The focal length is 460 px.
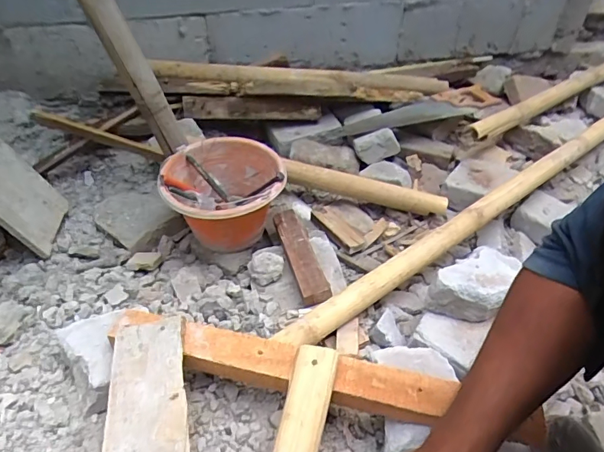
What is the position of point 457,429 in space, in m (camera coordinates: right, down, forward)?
(0.137, 0.179, 0.404)

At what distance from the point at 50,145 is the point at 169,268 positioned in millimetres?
625

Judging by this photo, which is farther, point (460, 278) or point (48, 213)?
point (48, 213)

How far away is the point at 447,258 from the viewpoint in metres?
1.018

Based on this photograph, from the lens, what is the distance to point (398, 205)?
1148 mm

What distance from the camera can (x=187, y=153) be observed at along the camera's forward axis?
1.006 metres

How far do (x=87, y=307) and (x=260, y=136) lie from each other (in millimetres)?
750

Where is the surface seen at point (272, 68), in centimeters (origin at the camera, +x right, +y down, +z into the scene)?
(-8.6, -46.2, 134.4)

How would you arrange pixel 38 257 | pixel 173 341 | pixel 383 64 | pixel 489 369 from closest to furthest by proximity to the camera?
pixel 489 369
pixel 173 341
pixel 38 257
pixel 383 64

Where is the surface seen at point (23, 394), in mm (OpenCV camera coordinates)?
(-449, 272, 738)

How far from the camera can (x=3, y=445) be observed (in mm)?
656

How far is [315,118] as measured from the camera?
1324 millimetres

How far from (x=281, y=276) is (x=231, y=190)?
0.275 meters

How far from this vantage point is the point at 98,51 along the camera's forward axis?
1340 millimetres

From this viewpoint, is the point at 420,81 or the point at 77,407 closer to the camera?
the point at 77,407

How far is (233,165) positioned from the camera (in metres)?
1.049

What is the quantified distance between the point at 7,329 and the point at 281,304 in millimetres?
488

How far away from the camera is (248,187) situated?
42.74 inches

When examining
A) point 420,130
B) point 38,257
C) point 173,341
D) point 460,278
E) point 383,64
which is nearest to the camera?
point 173,341

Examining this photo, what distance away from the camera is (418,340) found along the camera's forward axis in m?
0.775

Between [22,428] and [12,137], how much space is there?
89.8 cm

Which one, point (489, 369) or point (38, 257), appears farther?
point (38, 257)

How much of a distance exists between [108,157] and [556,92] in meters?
1.314
